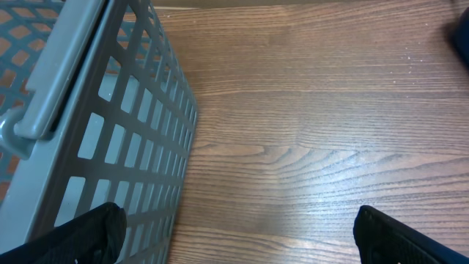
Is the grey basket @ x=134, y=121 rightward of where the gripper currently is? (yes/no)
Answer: No
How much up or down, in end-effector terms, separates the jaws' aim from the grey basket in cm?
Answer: 0.4cm up
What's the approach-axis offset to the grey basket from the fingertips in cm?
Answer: Approximately 8.7cm
